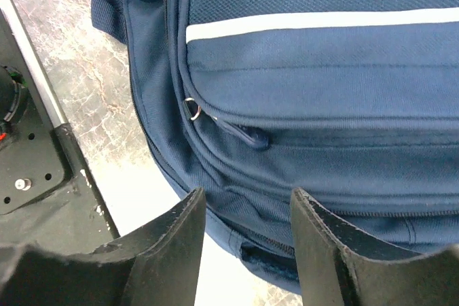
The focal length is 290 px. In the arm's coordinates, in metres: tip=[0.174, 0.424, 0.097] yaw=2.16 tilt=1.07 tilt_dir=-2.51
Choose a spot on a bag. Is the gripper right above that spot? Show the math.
Bag: at (359, 99)
Where the gripper would land: (248, 193)
Error right in the picture ≈ 0.054 m
Error up in the picture ≈ 0.042 m
Picture right, in the arm's axes = (cos(yaw), sin(yaw)) = (cos(2.16), sin(2.16)) = (-0.556, 0.831)
Picture up, in the arm's axes = (-sin(yaw), cos(yaw)) = (-0.831, -0.556)
Move = error right × picture right + error up × picture up = 0.054 × (-0.556, 0.831) + 0.042 × (-0.831, -0.556) = (-0.065, 0.022) m
Target = tip + move = (0.174, 0.424) + (-0.065, 0.022) = (0.109, 0.446) m
Distance to move = √((-0.065)² + 0.022²) = 0.069 m
Lined up (within 0.02 m)? 0.069 ≥ 0.02, so no
